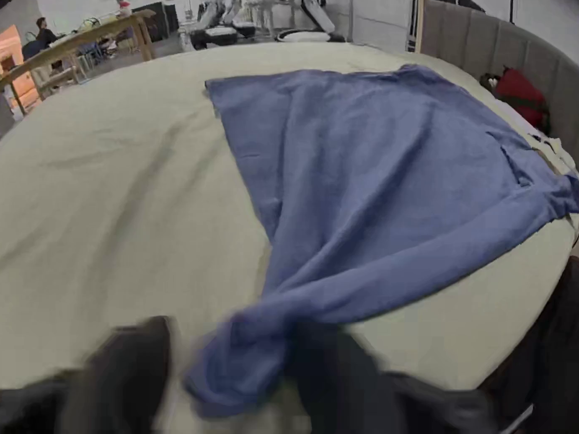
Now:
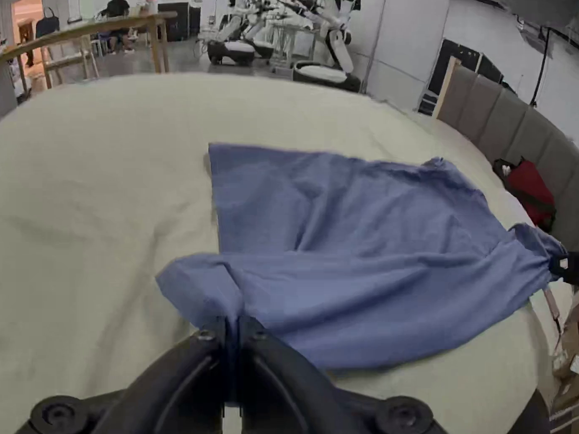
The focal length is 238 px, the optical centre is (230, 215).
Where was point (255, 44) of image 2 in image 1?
[236, 26]
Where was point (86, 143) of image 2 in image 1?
[99, 109]
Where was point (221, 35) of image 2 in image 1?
[201, 24]
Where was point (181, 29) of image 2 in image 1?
[161, 28]
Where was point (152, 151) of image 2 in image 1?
[158, 97]
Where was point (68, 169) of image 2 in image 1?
[87, 125]
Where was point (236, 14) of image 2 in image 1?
[210, 2]
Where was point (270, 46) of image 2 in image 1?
[251, 25]
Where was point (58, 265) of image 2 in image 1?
[88, 172]
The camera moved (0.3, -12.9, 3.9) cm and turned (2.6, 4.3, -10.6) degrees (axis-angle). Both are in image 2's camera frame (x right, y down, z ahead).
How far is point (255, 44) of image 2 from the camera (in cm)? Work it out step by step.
Same point in image 1: (236, 26)
Lens distortion: too large to triangulate
Depth by eye ≈ 365.4 cm
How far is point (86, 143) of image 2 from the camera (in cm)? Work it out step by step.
Same point in image 1: (99, 109)
Lens distortion: too large to triangulate
Depth by eye ≈ 40.0 cm
